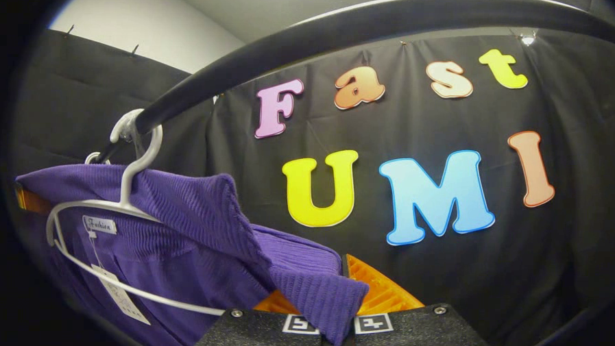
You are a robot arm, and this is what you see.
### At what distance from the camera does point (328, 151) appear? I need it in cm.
Depth: 78.2 centimeters.

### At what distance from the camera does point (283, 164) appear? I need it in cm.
Depth: 87.1 centimeters.

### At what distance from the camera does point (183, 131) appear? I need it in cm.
Depth: 126.8 centimeters.

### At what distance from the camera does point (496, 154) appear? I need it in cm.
Depth: 50.6 centimeters.

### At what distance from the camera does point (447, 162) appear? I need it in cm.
Depth: 57.7 centimeters.

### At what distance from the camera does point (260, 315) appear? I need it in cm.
Depth: 7.4 centimeters.

